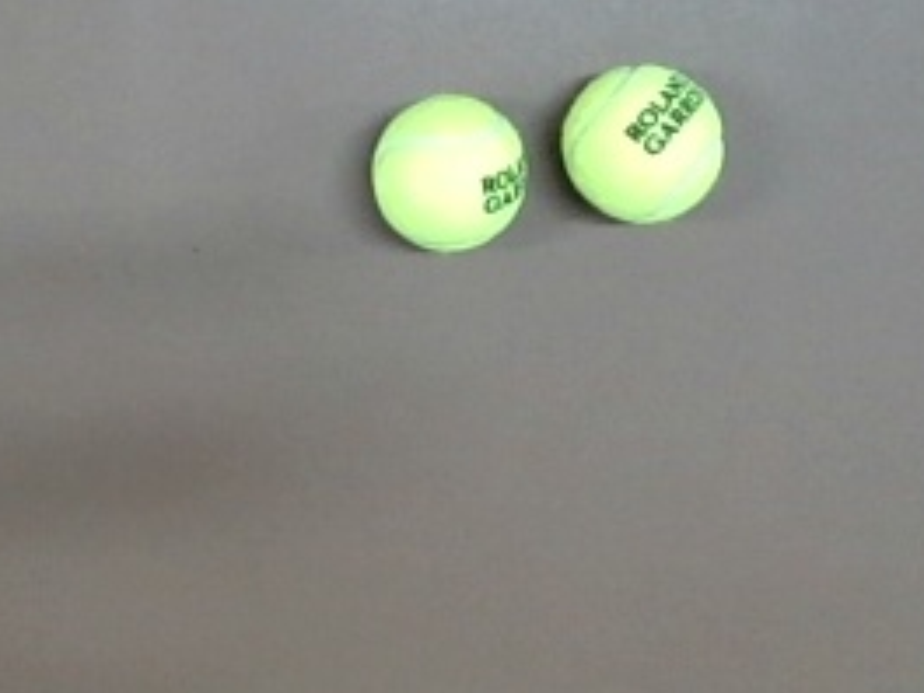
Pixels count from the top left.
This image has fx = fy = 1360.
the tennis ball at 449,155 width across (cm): 7
